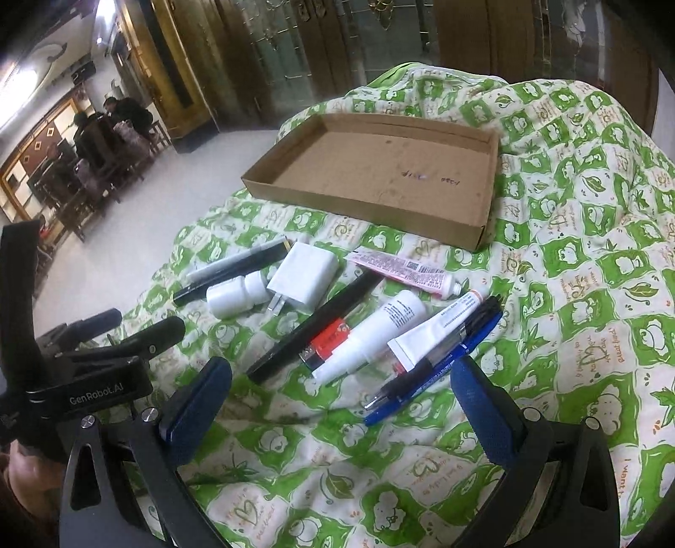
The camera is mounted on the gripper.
What is the distance between the camera and the empty cardboard tray @ <363, 208>?
0.250 metres.
Which of the white spray bottle @ <371, 333> and the pink tube @ <401, 274> is the camera farther from?
The pink tube.
Not the pixel distance, the real one: how far is the pink tube @ <401, 274> from the white spray bottle @ <371, 333>?
0.062 metres.
Need depth of the white pill bottle @ <236, 295> from the camera.
0.222 metres.
